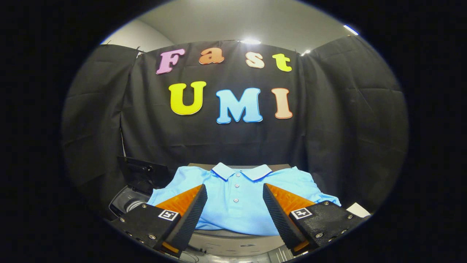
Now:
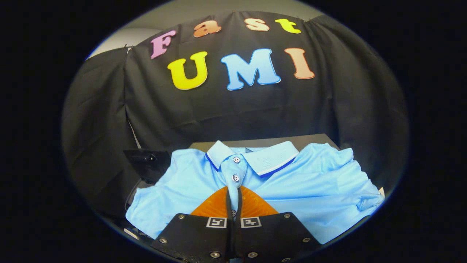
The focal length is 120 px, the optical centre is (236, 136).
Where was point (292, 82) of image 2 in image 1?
[272, 121]
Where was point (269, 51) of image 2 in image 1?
[258, 91]
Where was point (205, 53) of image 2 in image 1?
[204, 83]
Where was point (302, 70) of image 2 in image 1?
[282, 110]
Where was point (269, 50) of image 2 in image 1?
[258, 90]
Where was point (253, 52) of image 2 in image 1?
[244, 90]
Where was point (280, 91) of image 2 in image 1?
[261, 129]
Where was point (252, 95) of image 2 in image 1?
[236, 130]
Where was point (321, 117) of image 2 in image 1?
[294, 152]
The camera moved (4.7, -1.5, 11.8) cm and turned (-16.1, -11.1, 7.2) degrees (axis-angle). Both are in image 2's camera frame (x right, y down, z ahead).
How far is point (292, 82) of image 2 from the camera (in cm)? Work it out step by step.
In image 1: (272, 121)
Lens distortion: too large to triangulate
Estimated depth ≈ 65.2 cm
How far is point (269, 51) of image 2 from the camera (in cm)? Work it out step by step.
In image 1: (258, 91)
Lens distortion: too large to triangulate
Estimated depth ≈ 57.7 cm
